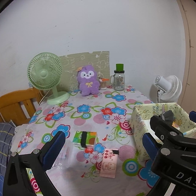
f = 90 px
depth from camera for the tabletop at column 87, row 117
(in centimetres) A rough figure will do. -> approximately 41 cm
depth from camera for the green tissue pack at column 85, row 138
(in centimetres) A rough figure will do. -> approximately 28 cm
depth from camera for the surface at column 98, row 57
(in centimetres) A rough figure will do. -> approximately 66 cm
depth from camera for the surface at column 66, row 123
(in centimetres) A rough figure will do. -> approximately 38 cm
